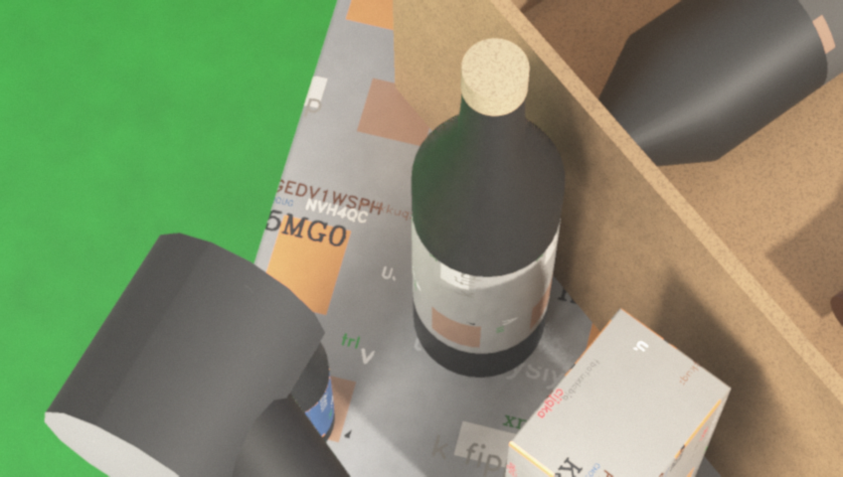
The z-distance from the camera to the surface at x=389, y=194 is 122.8cm.
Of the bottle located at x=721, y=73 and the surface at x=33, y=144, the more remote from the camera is the surface at x=33, y=144.
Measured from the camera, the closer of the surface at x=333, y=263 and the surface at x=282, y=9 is the surface at x=333, y=263.
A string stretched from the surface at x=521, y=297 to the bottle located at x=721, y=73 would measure 18.6cm.
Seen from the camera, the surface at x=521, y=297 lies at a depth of 108.3cm.
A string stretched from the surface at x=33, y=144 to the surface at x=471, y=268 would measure 126.8cm.
